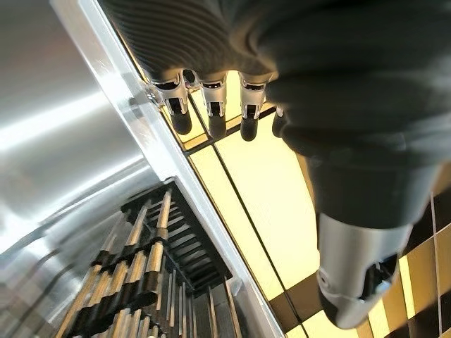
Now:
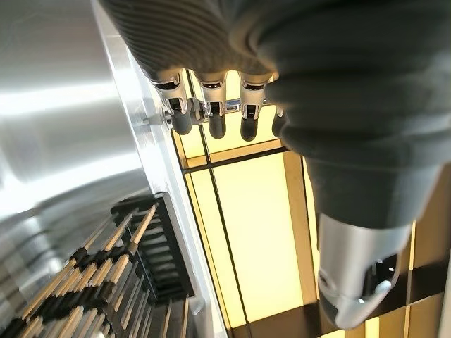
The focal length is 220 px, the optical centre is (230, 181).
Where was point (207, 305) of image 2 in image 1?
[245, 283]
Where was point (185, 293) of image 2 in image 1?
[223, 276]
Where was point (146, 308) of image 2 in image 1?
[187, 301]
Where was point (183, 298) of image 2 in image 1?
[222, 282]
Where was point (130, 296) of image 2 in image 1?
[168, 292]
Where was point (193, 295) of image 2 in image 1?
[231, 276]
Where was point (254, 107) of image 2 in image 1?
on the gripper
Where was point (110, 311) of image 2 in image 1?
[153, 311]
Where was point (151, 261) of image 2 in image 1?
[178, 253]
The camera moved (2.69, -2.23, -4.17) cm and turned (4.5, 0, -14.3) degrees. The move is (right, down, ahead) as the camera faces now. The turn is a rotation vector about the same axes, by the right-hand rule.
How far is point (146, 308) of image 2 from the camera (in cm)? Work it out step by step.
Same point in image 1: (187, 301)
Lens distortion: small
Without the rotation = (187, 301) rotated by (-4.5, 0, 14.3) degrees = (153, 309)
Shift in x = 153 - 146 = 7 px, too small to triangulate
Estimated depth ≈ 40.4 cm
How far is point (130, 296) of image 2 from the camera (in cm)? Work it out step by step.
Same point in image 1: (168, 292)
Lens distortion: small
Without the rotation = (168, 292) rotated by (-4.5, 0, 14.3) degrees = (137, 294)
Shift in x = 137 - 130 = 7 px, too small to triangulate
Estimated depth ≈ 35.2 cm
